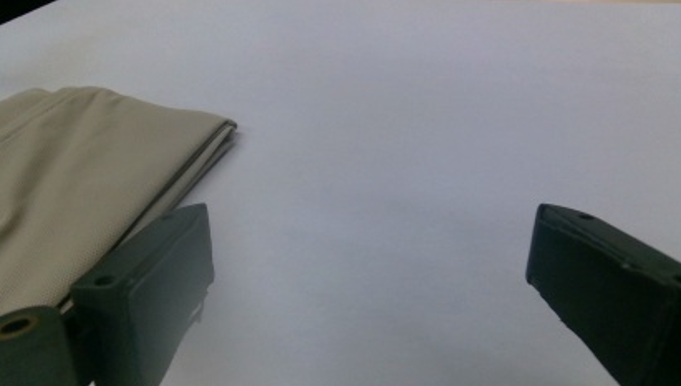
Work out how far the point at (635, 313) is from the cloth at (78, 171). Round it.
Roughly 28 centimetres.
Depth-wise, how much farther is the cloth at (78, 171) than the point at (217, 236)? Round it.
5 centimetres.
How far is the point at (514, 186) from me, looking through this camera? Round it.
18 centimetres.
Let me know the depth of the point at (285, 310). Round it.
Around 15 centimetres.
